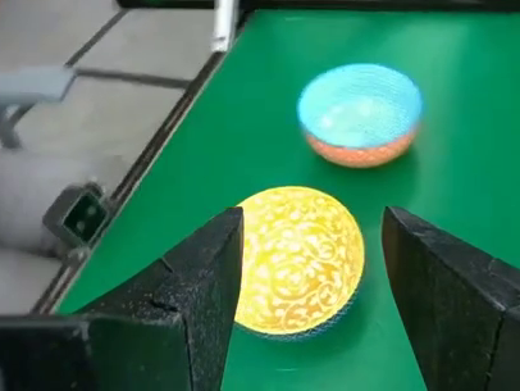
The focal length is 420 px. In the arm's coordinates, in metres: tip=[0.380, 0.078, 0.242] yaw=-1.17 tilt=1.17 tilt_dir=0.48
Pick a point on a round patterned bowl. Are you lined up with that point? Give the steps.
Round patterned bowl: at (304, 249)
Where the gripper would land, going straight down: below the picture
Error right in the picture ≈ -0.034 m
Error up in the picture ≈ 0.145 m
Picture right, in the arm's axes = (cos(yaw), sin(yaw)) = (cos(-1.17), sin(-1.17)) = (0.390, -0.921)
Picture up, in the arm's axes = (-sin(yaw), cos(yaw)) = (0.921, 0.390)
Move = error right * picture right + error up * picture up = -0.034 * (0.390, -0.921) + 0.145 * (0.921, 0.390) = (0.120, 0.088) m
Target = tip + move = (0.380, 0.078) + (0.120, 0.088) = (0.500, 0.166) m
Distance to move = sqrt(0.120^2 + 0.088^2) = 0.149 m
Lined up (within 0.02 m)? 0.149 >= 0.02, so no
